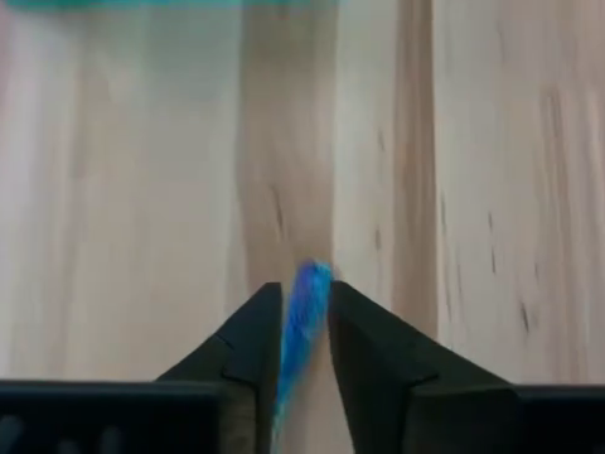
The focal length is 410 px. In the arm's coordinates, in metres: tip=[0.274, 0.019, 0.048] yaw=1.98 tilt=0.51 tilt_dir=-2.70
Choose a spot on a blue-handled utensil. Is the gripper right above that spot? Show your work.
Blue-handled utensil: pixel (300, 320)
Where the gripper would land: (300, 300)
Gap right in the image ~ 0.000 m
Gap up in the image ~ -0.008 m
Image right, in the arm's axes = (cos(yaw), sin(yaw)) = (cos(1.98), sin(1.98)) = (-0.398, 0.917)
Image up, in the arm's axes = (-sin(yaw), cos(yaw)) = (-0.917, -0.398)
Move = gap right * image right + gap up * image up = 0.000 * (-0.398, 0.917) + (-0.008) * (-0.917, -0.398) = (0.007, 0.003) m
Goal = tip + move = (0.274, 0.019) + (0.007, 0.003) = (0.281, 0.022) m
Length of the move = sqrt(0.007**2 + 0.003**2) = 0.008 m
Lined up (within 0.02 m)? 0.008 < 0.02, so yes
